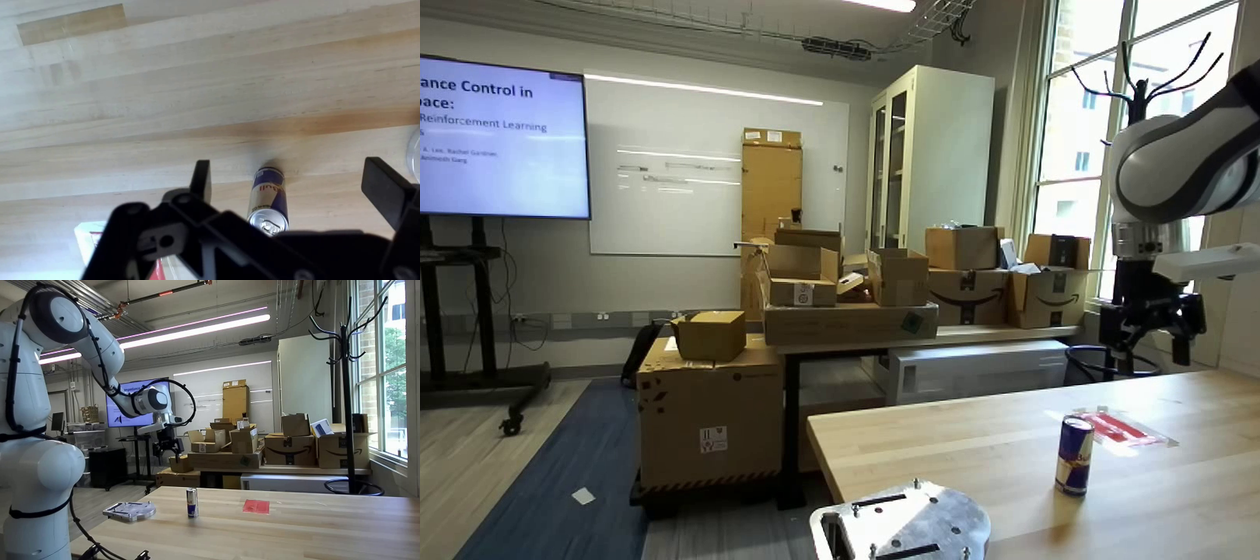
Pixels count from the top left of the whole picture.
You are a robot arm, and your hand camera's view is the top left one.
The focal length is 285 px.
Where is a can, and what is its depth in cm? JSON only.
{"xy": [268, 194], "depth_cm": 38.7}
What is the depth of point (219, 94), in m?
0.449
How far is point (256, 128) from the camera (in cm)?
45.6
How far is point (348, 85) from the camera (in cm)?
41.8
